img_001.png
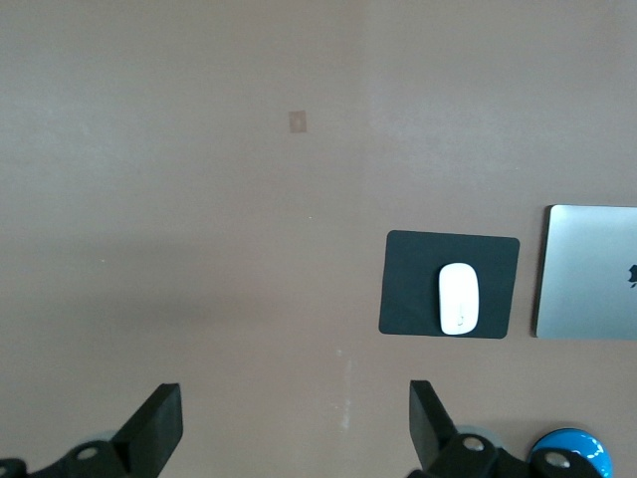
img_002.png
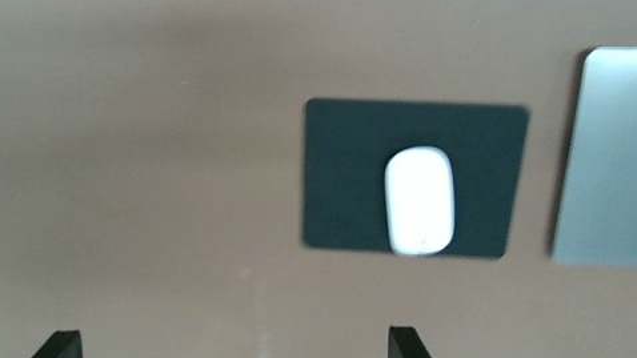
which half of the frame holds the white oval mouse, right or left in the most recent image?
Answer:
Right.
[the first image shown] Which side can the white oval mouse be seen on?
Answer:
Right.
